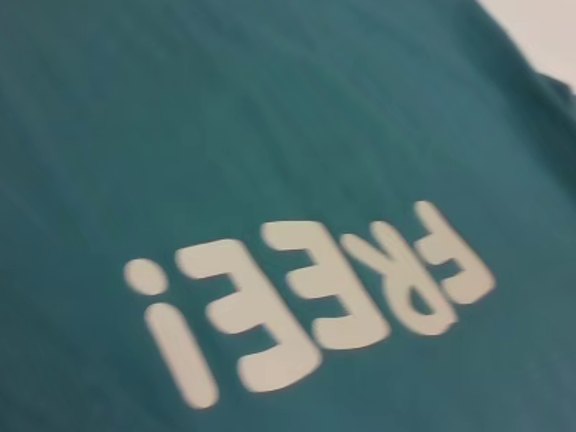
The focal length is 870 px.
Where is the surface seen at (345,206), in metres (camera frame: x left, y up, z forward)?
(-0.023, 0.004, 0.352)

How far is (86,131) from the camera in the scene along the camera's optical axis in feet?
0.966

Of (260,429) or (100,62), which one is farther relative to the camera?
(100,62)

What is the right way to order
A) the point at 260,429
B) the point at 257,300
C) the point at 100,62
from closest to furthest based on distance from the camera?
1. the point at 260,429
2. the point at 257,300
3. the point at 100,62

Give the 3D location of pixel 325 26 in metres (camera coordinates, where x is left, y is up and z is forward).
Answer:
(-0.019, 0.096, 0.443)

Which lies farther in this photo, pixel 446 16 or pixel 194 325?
pixel 446 16

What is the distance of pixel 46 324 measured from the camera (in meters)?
0.233

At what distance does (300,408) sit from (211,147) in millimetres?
110

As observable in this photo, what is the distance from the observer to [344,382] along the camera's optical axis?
0.933ft

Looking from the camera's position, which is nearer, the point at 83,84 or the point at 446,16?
the point at 83,84

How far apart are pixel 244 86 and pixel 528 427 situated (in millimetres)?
175

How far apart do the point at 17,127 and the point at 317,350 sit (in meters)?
0.122

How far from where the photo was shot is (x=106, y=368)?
9.21 inches

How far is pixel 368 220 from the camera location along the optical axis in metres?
0.354

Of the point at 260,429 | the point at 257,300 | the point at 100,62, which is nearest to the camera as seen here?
the point at 260,429

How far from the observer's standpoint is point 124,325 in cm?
24.8

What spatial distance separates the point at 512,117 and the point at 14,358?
0.348 m

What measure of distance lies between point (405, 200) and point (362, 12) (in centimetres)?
14.3

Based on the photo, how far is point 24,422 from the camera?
210mm

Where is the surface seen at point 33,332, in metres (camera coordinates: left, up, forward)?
(0.068, -0.031, 0.229)

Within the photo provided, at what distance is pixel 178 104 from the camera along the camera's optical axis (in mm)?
334

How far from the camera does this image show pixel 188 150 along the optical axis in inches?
12.56
